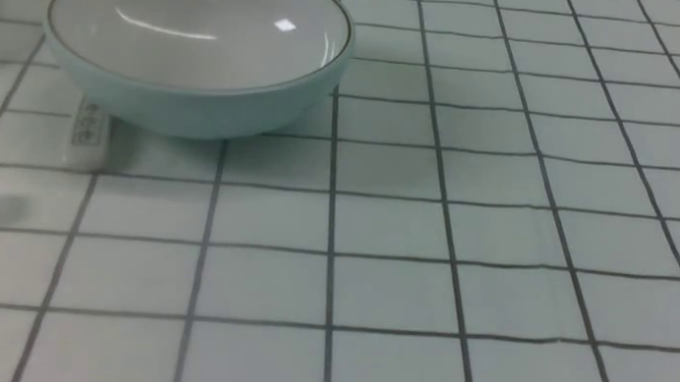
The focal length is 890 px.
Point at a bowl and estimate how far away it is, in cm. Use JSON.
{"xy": [198, 45], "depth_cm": 44.3}
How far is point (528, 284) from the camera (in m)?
0.343
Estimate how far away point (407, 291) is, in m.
0.330
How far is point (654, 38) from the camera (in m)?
0.523
